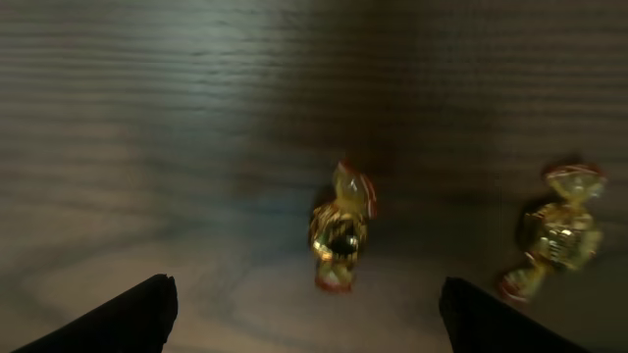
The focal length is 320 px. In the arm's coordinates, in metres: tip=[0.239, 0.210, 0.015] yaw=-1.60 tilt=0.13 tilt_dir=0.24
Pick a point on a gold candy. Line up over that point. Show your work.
Gold candy: at (341, 230)
Where the gripper would land: (315, 249)
Error right in the picture: about 0.010 m
Error up in the picture: about 0.008 m
Picture right, in the arm's axes = (cos(yaw), sin(yaw)) = (cos(-1.60), sin(-1.60)) = (-0.029, -1.000)
Picture up, in the arm's axes = (-sin(yaw), cos(yaw)) = (1.000, -0.029)
Move = error right * picture right + error up * picture up = 0.010 * (-0.029, -1.000) + 0.008 * (1.000, -0.029) = (0.008, -0.010) m
Target = tip + move = (0.239, 0.210) + (0.008, -0.010) = (0.247, 0.200) m
Distance to move = sqrt(0.008^2 + (-0.010)^2) = 0.013 m
Lined up before moving (within 0.02 m)? 0.013 < 0.02, so yes
